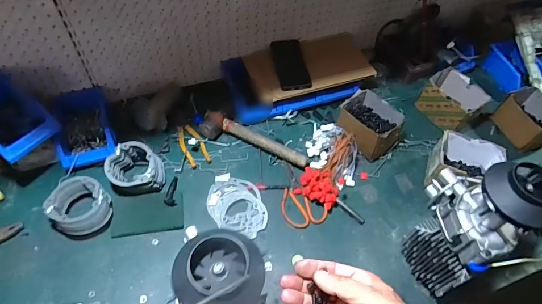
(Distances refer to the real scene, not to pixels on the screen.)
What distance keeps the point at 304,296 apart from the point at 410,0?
92.4cm

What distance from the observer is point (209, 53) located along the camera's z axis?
3.026 ft

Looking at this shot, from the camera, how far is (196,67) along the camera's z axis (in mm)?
944

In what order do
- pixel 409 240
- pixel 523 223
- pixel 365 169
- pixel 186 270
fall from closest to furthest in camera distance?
pixel 186 270
pixel 523 223
pixel 409 240
pixel 365 169

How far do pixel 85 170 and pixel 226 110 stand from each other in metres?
0.373

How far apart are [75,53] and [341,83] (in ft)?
2.064

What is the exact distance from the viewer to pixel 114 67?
2.831 feet

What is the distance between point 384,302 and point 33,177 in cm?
78.5

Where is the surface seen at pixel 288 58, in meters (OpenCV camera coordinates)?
(0.048, -0.247, 0.958)

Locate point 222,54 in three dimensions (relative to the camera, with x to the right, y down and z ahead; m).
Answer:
(-0.125, -0.251, 0.937)

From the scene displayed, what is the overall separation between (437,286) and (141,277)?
1.860 feet

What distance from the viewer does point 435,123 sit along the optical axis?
975 millimetres

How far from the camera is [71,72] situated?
2.749ft

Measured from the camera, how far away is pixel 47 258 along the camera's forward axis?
72.7 centimetres

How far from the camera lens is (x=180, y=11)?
2.648 ft

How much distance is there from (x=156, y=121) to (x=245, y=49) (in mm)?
295

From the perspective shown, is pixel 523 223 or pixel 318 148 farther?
pixel 318 148

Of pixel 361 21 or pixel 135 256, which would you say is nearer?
pixel 135 256

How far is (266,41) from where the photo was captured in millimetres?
959

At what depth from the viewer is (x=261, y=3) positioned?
2.806 ft

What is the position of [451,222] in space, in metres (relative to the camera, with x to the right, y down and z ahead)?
(0.298, 0.115, 0.592)

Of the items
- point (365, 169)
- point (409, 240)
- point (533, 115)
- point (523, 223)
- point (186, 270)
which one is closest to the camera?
point (186, 270)

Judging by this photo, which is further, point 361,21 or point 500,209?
point 361,21
